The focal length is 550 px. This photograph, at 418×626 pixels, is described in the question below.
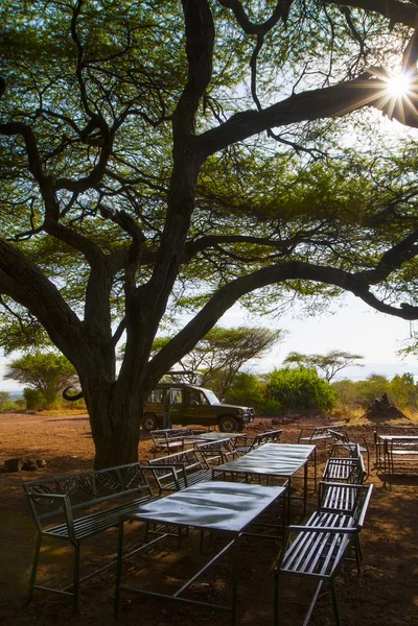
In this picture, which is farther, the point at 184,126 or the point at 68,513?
the point at 184,126

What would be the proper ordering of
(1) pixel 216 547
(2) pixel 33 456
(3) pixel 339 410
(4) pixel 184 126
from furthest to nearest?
1. (3) pixel 339 410
2. (2) pixel 33 456
3. (4) pixel 184 126
4. (1) pixel 216 547

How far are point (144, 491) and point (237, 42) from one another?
7473 millimetres

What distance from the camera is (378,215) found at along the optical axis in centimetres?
980

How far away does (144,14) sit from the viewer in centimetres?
862

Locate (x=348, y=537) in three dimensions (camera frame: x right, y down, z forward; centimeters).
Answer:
(97, 156, 380)

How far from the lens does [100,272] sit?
8.60m

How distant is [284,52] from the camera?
931cm

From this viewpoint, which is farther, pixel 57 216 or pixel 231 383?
pixel 231 383

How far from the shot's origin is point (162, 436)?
47.4ft

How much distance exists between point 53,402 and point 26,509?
28.6 m

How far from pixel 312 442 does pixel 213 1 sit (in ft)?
32.1

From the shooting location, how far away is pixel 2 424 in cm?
2178

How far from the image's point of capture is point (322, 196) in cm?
988

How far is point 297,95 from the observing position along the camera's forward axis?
7844mm

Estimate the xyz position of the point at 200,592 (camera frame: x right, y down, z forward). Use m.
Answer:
(-0.07, 2.06, 4.05)

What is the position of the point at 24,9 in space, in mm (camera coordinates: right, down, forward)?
(-2785, -4584, 8273)

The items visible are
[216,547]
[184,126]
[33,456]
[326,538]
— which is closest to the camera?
[326,538]

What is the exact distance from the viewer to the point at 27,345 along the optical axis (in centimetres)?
1614

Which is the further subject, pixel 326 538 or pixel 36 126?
pixel 36 126

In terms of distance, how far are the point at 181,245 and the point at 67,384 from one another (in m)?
32.0

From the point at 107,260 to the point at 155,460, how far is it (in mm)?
3808

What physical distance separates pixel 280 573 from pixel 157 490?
16.1 ft
